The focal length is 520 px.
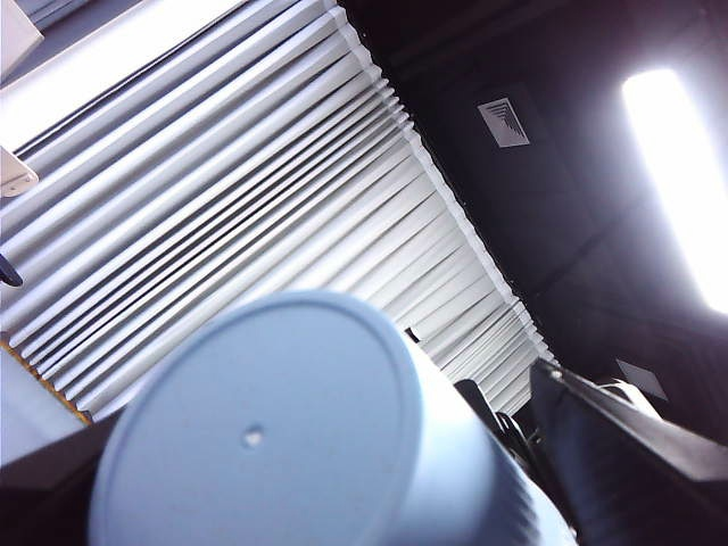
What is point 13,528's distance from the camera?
0.061 m

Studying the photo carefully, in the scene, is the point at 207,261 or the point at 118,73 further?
the point at 207,261

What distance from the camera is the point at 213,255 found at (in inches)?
125.95

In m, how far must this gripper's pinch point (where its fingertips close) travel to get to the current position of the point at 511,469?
0.048

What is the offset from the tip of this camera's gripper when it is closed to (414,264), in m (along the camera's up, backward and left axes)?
(0.092, -3.493, -0.297)

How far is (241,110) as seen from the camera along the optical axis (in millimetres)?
2865

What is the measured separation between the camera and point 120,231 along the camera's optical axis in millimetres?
2985

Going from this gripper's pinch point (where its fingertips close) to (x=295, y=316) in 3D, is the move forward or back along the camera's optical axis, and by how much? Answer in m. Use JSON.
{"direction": "back", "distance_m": 0.046}

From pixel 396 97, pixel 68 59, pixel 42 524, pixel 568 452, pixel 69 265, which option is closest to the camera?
pixel 42 524

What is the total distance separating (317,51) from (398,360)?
315.2cm

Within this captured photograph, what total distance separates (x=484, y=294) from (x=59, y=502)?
3919mm

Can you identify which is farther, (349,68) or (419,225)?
(419,225)

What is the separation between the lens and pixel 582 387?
10.8 cm

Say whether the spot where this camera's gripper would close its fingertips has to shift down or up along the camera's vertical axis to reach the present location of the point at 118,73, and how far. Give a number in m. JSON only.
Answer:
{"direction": "up", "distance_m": 0.986}

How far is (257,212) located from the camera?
3.154 metres

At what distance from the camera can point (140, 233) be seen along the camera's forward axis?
307.4 centimetres

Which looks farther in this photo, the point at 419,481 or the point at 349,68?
the point at 349,68

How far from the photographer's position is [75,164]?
2718 mm

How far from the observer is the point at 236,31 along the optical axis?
265.4cm

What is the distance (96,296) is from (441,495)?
349.0 cm

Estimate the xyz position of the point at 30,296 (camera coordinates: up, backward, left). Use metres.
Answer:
(-0.132, -3.023, 1.994)

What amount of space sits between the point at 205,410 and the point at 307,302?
2.3 cm

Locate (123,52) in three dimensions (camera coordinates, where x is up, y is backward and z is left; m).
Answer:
(1.042, -2.446, 1.173)

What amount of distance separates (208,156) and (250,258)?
2.216 ft

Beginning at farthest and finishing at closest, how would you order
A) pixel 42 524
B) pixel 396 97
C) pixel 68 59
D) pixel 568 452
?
pixel 396 97 > pixel 68 59 > pixel 568 452 > pixel 42 524

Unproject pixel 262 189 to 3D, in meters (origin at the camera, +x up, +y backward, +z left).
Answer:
(0.506, -3.094, 0.660)

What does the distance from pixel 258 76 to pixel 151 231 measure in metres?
1.089
